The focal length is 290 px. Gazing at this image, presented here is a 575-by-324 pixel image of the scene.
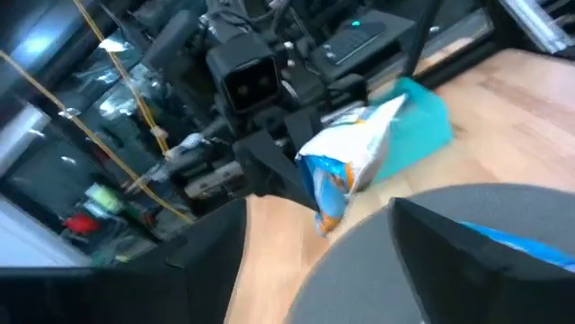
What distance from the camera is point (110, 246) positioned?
3.533m

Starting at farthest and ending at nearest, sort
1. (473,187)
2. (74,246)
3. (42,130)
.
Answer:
1. (74,246)
2. (42,130)
3. (473,187)

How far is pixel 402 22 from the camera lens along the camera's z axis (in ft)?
2.940

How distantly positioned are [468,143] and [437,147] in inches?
1.67

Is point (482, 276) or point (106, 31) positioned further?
point (106, 31)

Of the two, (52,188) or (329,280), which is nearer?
(329,280)

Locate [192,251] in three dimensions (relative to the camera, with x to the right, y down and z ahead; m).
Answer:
(-0.023, 0.020, 0.067)

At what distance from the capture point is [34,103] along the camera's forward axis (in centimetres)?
303.2

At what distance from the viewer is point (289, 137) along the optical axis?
234 millimetres

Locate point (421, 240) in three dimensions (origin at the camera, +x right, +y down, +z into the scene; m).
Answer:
(0.039, 0.023, 0.087)

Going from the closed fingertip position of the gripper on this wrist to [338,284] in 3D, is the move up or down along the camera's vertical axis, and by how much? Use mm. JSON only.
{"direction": "down", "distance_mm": 134}

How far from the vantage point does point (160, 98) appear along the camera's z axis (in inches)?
120.95

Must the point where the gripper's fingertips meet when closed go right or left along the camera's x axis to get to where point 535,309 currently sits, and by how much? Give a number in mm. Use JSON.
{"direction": "right", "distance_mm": 34}

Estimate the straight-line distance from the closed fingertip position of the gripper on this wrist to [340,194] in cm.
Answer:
2.6

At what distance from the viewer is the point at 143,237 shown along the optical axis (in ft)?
9.569

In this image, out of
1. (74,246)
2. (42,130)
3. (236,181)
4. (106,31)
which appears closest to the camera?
(236,181)

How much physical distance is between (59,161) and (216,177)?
4026mm

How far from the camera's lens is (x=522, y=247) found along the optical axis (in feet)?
0.821

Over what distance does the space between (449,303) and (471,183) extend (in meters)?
0.349

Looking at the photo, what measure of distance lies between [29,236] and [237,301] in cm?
419.1

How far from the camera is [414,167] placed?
45.6 cm

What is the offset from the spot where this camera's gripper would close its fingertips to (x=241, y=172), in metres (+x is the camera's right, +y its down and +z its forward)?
(-0.052, -0.013, 0.137)

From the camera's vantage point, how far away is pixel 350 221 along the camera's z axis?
0.450 meters

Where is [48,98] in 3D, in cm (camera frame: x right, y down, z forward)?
(-256.1, -70.0, 303.9)

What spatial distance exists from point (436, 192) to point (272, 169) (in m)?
0.276

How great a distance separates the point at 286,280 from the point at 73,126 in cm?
371.3

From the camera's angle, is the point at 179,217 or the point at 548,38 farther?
the point at 179,217
